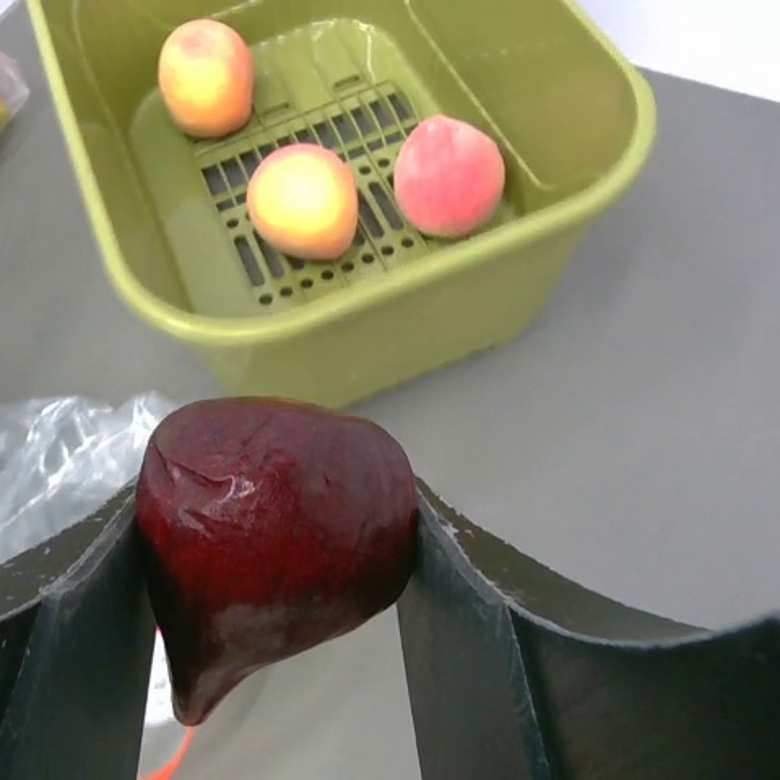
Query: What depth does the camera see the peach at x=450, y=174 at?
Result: Approximately 39.8 centimeters.
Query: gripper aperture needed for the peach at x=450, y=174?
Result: Something like 7.1 centimeters.
